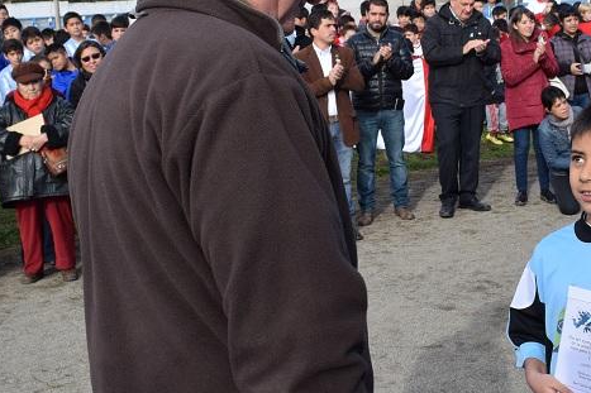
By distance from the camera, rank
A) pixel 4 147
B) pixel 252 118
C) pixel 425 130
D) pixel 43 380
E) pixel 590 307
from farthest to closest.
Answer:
pixel 425 130 > pixel 4 147 > pixel 43 380 > pixel 590 307 > pixel 252 118

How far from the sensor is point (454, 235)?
8.52 m

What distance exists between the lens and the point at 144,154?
1.68 meters

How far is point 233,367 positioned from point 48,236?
7629 mm

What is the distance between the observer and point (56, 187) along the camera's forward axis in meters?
8.01

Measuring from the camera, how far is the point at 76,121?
1992 mm

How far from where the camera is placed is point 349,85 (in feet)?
27.6

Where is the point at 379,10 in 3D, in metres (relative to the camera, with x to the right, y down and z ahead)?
(0.90, -2.01, 9.69)

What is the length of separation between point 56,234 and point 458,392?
4.45 metres

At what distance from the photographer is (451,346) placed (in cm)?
578

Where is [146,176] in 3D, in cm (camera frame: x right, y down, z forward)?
(-27, -4, 169)

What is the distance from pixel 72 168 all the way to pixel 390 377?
376 centimetres

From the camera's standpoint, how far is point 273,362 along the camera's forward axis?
1.61 meters

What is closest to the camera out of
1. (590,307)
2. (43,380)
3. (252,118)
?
(252,118)

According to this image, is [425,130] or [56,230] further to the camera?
[425,130]

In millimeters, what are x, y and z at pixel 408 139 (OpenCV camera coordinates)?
(1645, -832, 13123)

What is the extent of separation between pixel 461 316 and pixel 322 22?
3285mm

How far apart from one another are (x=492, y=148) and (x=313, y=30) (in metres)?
5.50

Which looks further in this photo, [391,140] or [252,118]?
[391,140]

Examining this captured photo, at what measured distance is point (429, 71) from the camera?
932 cm

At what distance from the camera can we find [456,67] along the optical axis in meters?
9.04

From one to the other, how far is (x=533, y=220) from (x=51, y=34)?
691cm

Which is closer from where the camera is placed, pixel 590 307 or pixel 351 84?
pixel 590 307
